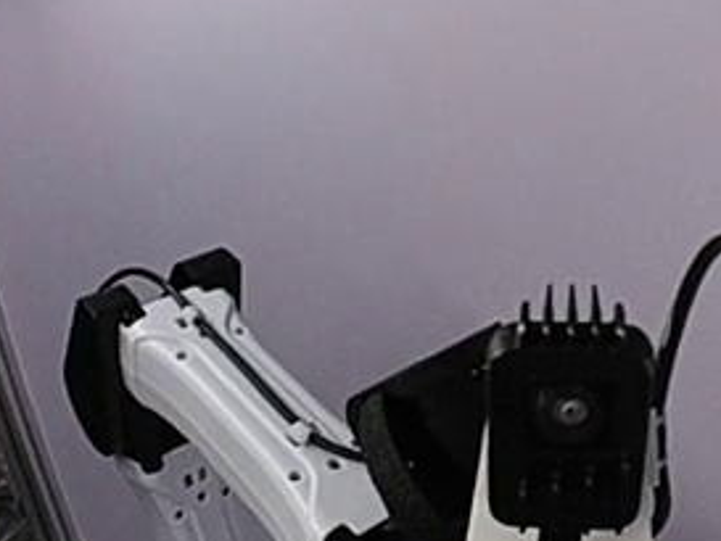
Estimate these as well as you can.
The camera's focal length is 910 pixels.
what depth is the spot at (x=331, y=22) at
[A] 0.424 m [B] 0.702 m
[B]
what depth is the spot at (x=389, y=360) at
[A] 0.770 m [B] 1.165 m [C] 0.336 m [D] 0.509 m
[A]
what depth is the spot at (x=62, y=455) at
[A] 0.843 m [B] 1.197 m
[A]
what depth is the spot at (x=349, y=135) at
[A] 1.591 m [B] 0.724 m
[B]
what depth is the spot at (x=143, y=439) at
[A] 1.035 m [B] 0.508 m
[B]
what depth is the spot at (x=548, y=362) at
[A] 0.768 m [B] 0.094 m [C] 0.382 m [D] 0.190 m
[D]
